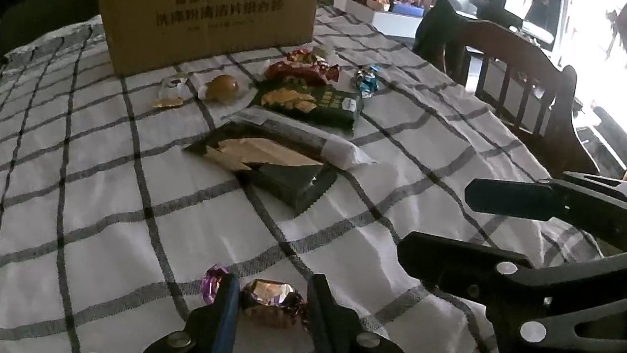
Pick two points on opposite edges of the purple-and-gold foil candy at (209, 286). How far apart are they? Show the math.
True span: about 1.8 cm
Endpoints: (203, 299), (220, 265)
Span in the image = sqrt((220 - 203)^2 + (299 - 265)^2) = 38 px
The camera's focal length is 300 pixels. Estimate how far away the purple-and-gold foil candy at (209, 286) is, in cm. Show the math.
Distance from the camera = focal length * true span / span in the image = 300 * 1.8 / 38 = 14.2 cm
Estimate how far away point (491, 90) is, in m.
1.478
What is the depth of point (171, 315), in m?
0.129
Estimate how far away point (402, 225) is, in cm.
16.5
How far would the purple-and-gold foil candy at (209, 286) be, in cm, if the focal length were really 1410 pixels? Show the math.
Distance from the camera = focal length * true span / span in the image = 1410 * 1.8 / 38 = 66.8 cm
